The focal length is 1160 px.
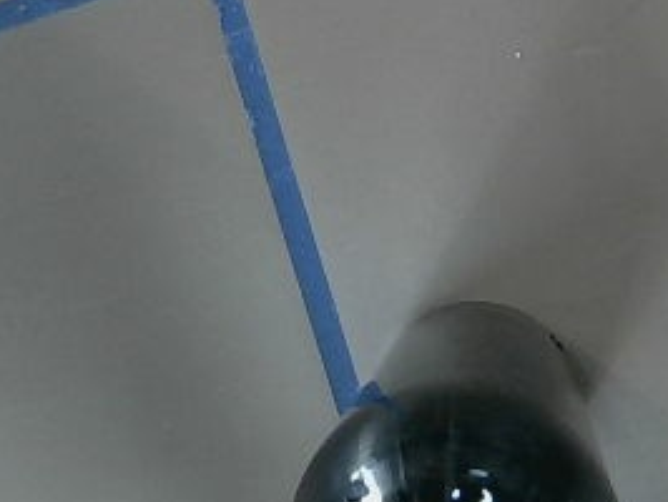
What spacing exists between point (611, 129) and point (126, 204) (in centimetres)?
16.7

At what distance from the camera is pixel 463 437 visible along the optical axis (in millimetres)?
235

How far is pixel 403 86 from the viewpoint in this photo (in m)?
0.39

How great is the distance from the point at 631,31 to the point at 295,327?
0.15 m

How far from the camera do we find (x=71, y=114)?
0.41m

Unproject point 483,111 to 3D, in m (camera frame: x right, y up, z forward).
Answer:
(0.050, 0.046, 0.381)

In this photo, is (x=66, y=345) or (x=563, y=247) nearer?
(x=563, y=247)

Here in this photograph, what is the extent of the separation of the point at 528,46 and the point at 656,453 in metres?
0.14

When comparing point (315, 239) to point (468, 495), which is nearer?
point (468, 495)

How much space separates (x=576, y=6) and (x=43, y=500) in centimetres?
25.3

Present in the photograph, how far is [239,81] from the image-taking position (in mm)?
394

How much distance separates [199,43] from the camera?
0.40 metres

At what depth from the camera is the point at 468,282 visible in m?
0.39

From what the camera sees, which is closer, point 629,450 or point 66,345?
point 629,450

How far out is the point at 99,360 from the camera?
0.41 m

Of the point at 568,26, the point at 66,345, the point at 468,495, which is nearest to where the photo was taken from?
the point at 468,495

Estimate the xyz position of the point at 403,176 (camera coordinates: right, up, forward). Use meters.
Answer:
(0.023, 0.025, 0.389)

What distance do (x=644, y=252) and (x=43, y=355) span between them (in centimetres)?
21.1

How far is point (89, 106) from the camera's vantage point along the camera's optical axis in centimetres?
40.4

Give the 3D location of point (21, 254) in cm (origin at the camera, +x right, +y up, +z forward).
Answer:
(-10.9, -0.1, 41.4)

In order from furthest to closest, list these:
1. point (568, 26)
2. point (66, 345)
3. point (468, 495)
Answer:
point (66, 345) > point (568, 26) > point (468, 495)

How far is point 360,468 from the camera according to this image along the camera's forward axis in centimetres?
23.9

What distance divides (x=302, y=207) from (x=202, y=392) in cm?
7.4
